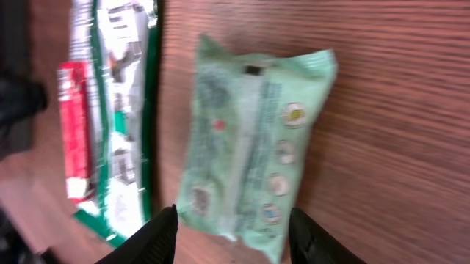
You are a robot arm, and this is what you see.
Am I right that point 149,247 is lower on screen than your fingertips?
Yes.
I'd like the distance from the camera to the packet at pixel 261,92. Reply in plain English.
12.1 cm or so.
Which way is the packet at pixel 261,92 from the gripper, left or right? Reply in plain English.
Right, that's it.
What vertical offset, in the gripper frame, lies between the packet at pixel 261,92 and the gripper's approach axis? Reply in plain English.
It's 3.9 cm up.
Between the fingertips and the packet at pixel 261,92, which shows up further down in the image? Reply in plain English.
In the image, the fingertips appear further down.
